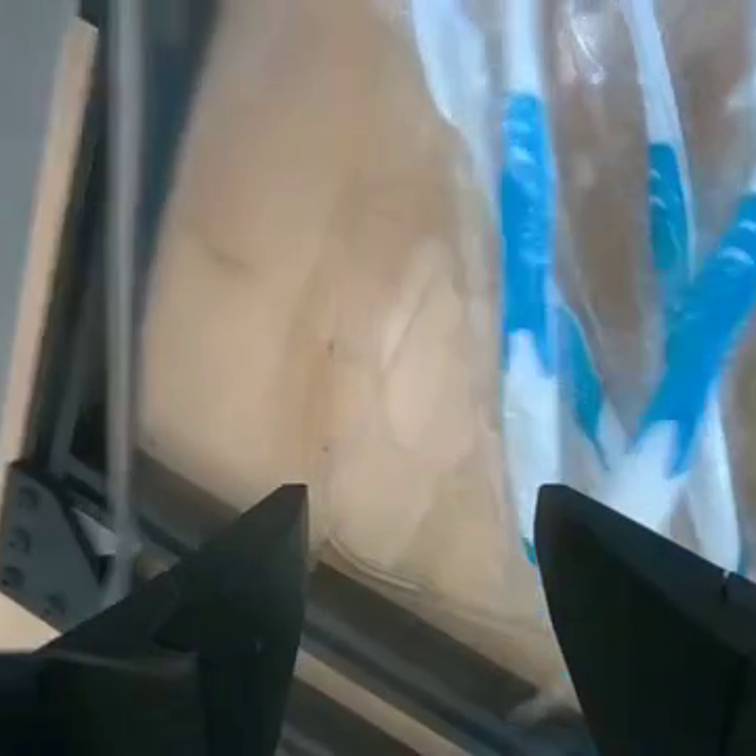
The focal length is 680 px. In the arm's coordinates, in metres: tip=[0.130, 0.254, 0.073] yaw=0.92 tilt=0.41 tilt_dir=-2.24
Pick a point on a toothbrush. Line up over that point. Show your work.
Toothbrush: pixel (710, 500)
Spot straight below the gripper: (529, 370)
Offset right in the picture ≈ 0.047 m
Offset up in the picture ≈ -0.032 m
Picture right, in the arm's axes = (cos(yaw), sin(yaw)) = (cos(0.92), sin(0.92)) = (0.606, 0.796)
Picture up, in the arm's axes = (-sin(yaw), cos(yaw)) = (-0.796, 0.606)
Move = offset right × picture right + offset up × picture up = 0.047 × (0.606, 0.796) + (-0.032) × (-0.796, 0.606) = (0.054, 0.018) m
New position = tip + move = (0.130, 0.254) + (0.054, 0.018) = (0.184, 0.272) m
Distance to move = √(0.054² + 0.018²) = 0.057 m
Lined up before the move (within 0.02 m)? 0.057 ≥ 0.02, so no
